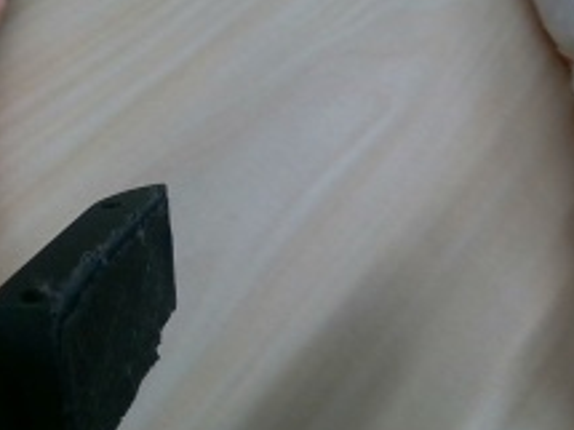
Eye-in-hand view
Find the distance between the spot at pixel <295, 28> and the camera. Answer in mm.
About 195 millimetres.
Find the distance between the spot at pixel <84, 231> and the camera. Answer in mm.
About 82 millimetres.
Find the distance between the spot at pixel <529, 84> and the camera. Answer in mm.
About 187 millimetres.
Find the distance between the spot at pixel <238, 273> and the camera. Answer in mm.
About 163 millimetres.
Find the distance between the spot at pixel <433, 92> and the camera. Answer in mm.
About 186 millimetres.
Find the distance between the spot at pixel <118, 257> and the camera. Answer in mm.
About 80 millimetres.
